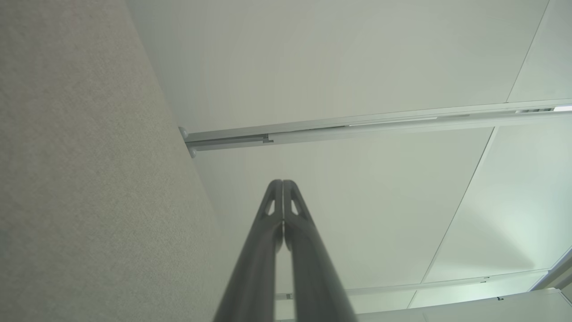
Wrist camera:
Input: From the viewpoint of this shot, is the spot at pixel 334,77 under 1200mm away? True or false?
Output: true
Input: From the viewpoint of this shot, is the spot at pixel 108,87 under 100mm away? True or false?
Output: false
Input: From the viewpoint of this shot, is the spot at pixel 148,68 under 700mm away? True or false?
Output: true
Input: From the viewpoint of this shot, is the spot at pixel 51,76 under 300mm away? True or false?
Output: true
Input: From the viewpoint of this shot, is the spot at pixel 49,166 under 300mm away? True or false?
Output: true
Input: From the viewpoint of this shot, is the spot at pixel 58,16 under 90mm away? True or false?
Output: false
